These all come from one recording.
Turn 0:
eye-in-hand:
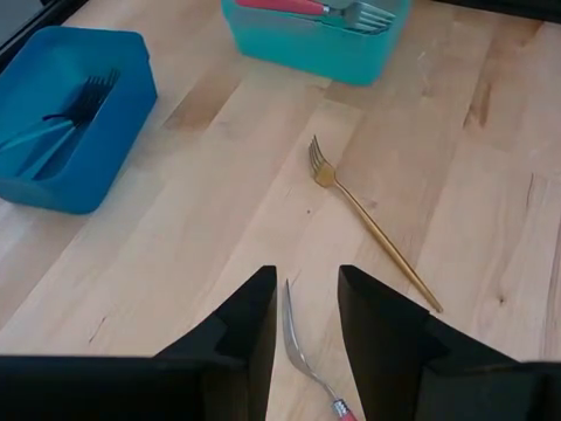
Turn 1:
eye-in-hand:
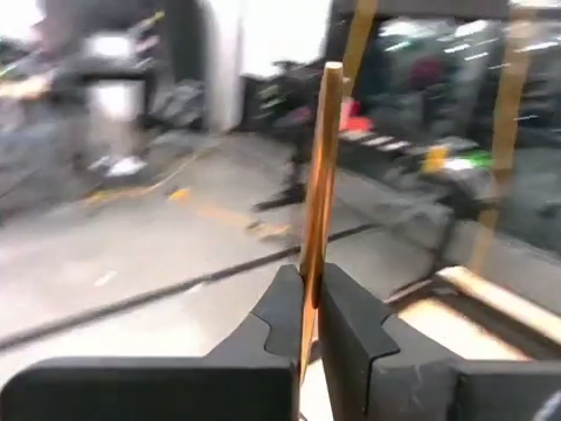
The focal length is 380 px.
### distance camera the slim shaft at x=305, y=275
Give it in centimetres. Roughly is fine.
10

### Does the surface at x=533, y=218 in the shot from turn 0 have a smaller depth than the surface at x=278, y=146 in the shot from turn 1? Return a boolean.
true

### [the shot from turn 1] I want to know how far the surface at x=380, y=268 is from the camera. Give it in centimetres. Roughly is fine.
257

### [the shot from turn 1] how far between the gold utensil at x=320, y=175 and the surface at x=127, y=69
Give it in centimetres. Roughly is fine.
378

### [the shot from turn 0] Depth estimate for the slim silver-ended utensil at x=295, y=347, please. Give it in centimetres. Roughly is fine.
28

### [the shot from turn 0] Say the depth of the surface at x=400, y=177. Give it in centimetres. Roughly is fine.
35

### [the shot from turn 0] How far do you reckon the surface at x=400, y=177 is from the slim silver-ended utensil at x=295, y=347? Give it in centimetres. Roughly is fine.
18

